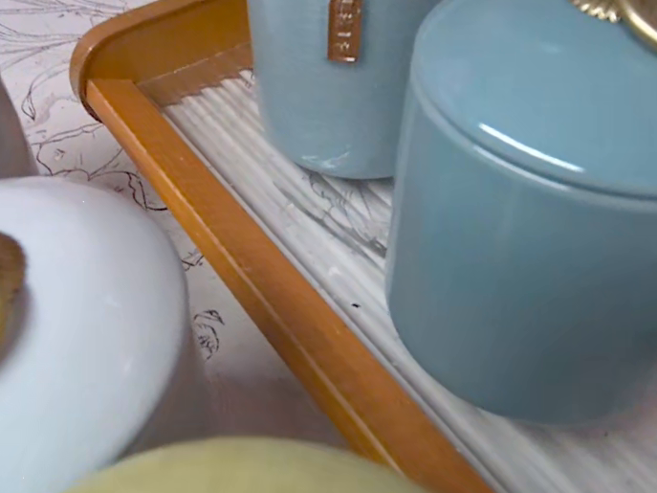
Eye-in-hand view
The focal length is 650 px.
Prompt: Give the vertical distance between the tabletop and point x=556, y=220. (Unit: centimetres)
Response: 8.0cm

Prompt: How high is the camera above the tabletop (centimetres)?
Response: 16.6cm

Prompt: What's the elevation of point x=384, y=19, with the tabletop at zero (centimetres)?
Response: 7.3cm

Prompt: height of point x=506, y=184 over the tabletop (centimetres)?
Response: 8.4cm

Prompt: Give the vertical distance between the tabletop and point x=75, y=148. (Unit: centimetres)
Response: 0.0cm

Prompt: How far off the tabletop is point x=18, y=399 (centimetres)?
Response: 8.1cm

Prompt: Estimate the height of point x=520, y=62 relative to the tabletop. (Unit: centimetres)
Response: 9.8cm

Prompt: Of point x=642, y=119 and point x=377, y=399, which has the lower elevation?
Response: point x=377, y=399

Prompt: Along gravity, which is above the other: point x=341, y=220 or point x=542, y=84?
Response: point x=542, y=84

